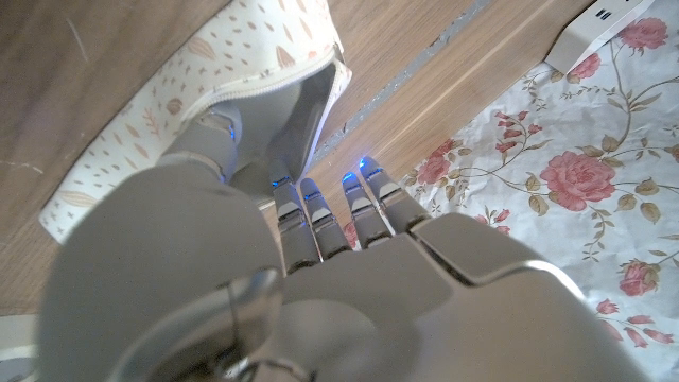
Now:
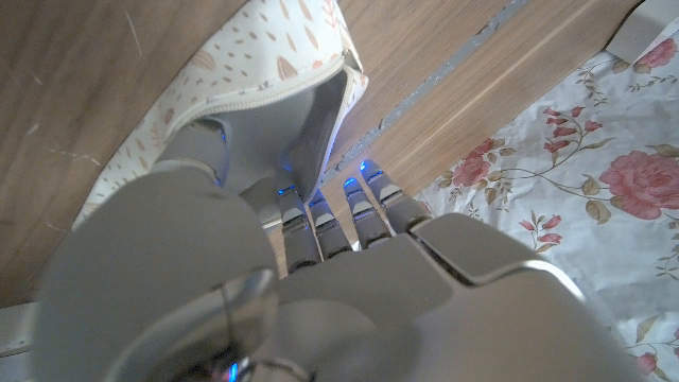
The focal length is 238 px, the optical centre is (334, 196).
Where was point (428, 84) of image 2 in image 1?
[388, 90]
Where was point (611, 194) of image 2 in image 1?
[548, 190]
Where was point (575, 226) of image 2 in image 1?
[521, 218]
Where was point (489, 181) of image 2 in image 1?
[449, 179]
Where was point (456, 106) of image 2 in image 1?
[416, 110]
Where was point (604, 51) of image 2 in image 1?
[543, 62]
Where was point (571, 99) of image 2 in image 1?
[518, 104]
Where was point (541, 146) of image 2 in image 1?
[493, 147]
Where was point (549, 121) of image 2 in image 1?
[499, 124]
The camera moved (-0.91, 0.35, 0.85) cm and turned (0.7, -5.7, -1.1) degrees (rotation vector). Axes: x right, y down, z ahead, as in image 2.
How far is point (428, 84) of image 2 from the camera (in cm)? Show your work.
Same point in image 1: (388, 90)
Lens distortion: small, but non-square pixels can throw off triangulation
Depth ≈ 22.5 cm
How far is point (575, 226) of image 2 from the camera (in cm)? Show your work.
Same point in image 1: (521, 218)
Lens distortion: small
With the camera's turn undone = (521, 218) rotated by (-0.7, 5.7, 1.1) degrees = (562, 227)
Shift in x = 562 - 575 = -13 px
Pixels from centre = 562 - 334 = 228 px
Depth = (focal length * move right - pixels from centre * move ahead) / shift = (238 * (-0.91) - 228 * 0.85) / (-13) = (-216.58 - 193.8) / (-13) = -410.38 / (-13) = 31.6 cm
